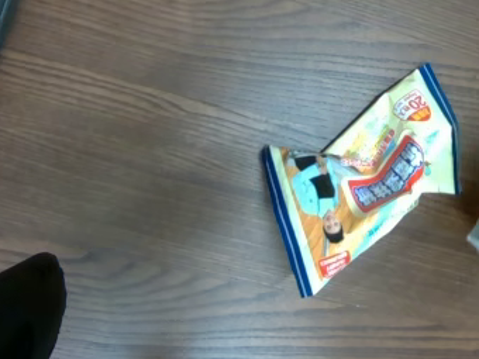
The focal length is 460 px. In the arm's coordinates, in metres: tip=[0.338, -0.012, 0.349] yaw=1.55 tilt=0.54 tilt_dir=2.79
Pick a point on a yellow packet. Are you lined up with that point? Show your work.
Yellow packet: pixel (347, 189)
Where the gripper would land: (225, 172)
Gap right in the picture ≈ 0.108 m
Gap up in the picture ≈ -0.012 m
Picture right, in the arm's axes = (cos(yaw), sin(yaw)) = (cos(1.55), sin(1.55)) = (0.021, 1.000)
Picture up, in the arm's axes = (-sin(yaw), cos(yaw)) = (-1.000, 0.021)
Move = gap right * picture right + gap up * picture up = 0.108 * (0.021, 1.000) + (-0.012) * (-1.000, 0.021) = (0.014, 0.108) m
Target = tip + move = (0.338, -0.012) + (0.014, 0.108) = (0.352, 0.096) m
Length of the move = sqrt(0.014^2 + 0.108^2) = 0.109 m
Lined up (within 0.02 m)? 0.109 >= 0.02, so no
